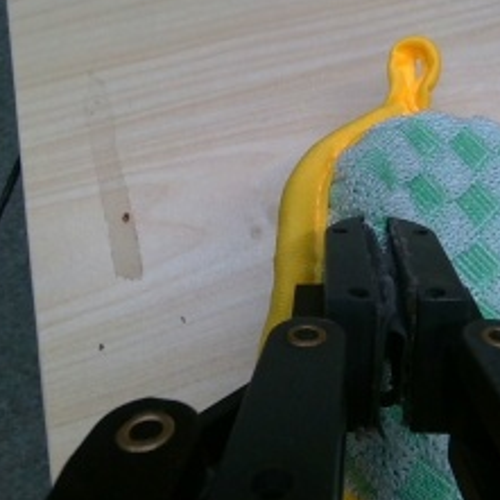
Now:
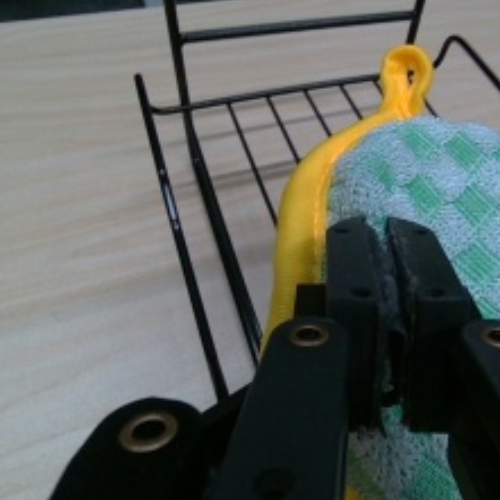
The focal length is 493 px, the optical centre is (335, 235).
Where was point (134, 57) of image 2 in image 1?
out of view
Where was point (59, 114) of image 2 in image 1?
out of view
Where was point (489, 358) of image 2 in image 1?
on the gripper
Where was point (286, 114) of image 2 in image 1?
out of view
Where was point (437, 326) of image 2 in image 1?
on the gripper
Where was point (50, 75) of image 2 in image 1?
out of view
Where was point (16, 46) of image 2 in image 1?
out of view
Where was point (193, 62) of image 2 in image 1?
out of view
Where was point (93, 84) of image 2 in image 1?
out of view
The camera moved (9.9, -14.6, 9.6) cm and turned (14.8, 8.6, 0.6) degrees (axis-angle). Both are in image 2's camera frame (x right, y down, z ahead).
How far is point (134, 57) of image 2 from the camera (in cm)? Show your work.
In image 1: out of view, so can't triangulate
Depth by eye: about 28.1 cm
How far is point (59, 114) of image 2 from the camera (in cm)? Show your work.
In image 1: out of view, so can't triangulate
Depth by eye: about 24.8 cm
